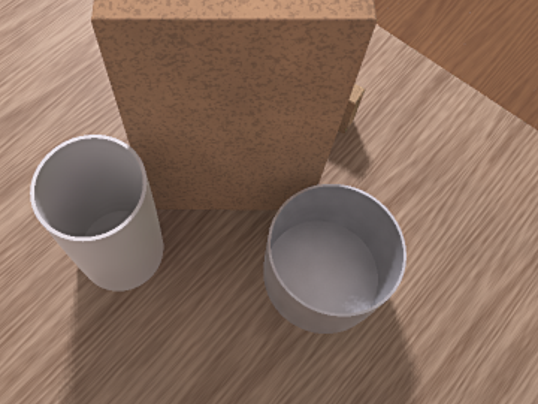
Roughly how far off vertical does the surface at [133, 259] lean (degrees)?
1
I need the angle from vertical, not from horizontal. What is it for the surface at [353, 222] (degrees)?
2
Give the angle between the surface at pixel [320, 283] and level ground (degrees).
0
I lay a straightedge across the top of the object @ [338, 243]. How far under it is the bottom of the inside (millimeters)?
62
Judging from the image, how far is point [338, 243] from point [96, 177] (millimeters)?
184
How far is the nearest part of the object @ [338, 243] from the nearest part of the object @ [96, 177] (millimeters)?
73
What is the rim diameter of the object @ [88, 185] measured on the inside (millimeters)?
62
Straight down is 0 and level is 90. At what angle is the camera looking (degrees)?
23
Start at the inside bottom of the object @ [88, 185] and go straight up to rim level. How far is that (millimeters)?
113
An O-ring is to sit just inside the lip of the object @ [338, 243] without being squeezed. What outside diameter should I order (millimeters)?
84
